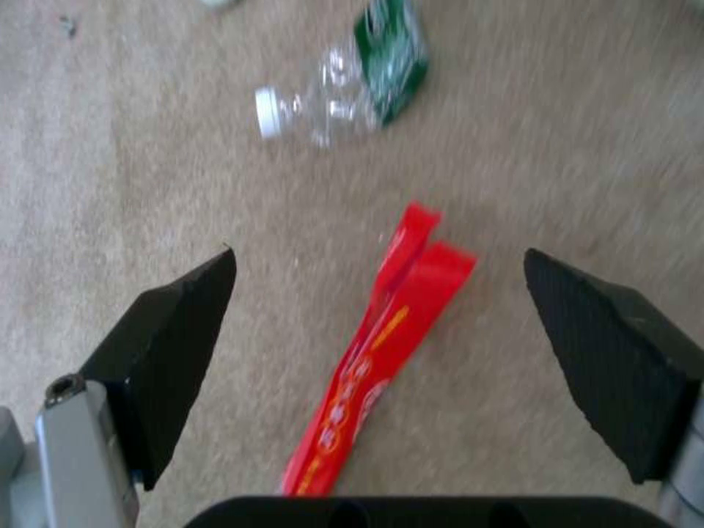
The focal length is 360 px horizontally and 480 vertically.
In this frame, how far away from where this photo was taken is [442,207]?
271 millimetres

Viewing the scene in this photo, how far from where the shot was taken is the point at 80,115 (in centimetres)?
52.9

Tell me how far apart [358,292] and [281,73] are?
0.200 meters

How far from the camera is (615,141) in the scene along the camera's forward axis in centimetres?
22.9

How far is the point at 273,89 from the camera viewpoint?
14.50 inches

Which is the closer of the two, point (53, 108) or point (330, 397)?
point (330, 397)

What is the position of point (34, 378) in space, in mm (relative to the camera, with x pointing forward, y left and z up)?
(457, 414, -112)

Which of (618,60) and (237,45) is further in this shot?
(237,45)

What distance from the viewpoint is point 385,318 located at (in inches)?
9.87

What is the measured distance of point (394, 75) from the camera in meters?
0.285

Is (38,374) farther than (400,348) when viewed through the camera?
Yes

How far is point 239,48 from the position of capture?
0.402 meters

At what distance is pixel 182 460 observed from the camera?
336 mm

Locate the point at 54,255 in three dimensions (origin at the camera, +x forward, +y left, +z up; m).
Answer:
(0.491, 0.416, 0.009)

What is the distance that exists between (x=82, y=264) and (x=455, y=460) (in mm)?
488

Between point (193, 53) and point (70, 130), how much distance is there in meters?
0.258

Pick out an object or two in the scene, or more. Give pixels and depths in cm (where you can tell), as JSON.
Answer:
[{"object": "long red wrapper", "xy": [381, 344], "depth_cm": 25.2}, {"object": "crushed clear bottle", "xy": [336, 95]}]

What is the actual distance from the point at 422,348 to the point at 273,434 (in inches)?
5.47
